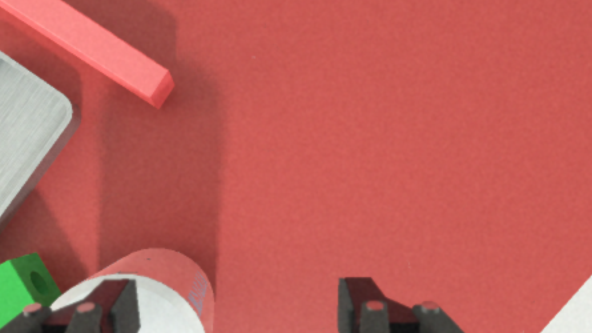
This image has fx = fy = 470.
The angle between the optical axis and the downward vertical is 10 degrees.
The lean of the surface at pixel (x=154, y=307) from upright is 90 degrees.
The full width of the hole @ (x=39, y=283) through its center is 0.7 inches.
